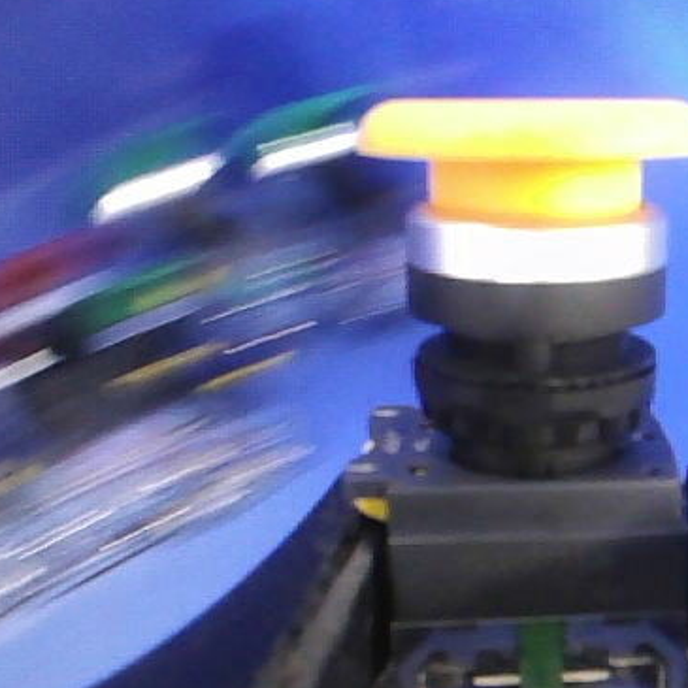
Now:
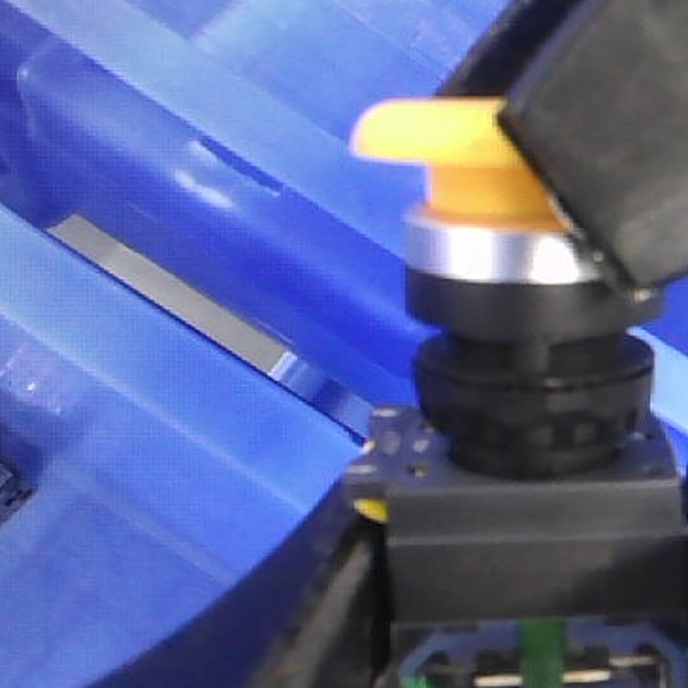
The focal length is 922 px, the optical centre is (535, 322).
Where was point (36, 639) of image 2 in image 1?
hidden
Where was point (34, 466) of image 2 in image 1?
hidden
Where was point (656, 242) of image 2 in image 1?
moved
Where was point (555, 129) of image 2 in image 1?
moved
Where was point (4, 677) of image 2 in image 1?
hidden
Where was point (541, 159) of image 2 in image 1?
moved
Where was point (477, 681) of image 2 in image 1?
moved
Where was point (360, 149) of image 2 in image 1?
moved
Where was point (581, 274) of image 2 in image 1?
moved
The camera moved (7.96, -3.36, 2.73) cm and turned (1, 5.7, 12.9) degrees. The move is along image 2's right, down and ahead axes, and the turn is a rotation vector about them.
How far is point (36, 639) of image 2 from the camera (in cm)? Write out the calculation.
Same point in image 1: hidden, so can't triangulate
Depth by eye ≈ 27.7 cm
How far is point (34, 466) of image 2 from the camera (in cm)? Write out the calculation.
Same point in image 1: hidden, so can't triangulate
Depth by eye ≈ 28.8 cm
